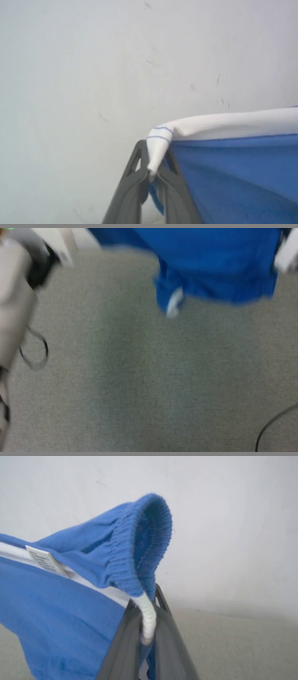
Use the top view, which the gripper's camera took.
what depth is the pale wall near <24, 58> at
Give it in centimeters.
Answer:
34.1 cm
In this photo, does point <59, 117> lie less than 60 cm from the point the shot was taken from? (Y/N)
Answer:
Y
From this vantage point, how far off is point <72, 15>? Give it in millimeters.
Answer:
327 mm
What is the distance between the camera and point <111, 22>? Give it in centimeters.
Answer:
33.9 cm
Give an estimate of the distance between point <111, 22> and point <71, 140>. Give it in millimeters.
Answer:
241 mm
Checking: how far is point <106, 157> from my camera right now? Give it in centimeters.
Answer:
43.6 cm
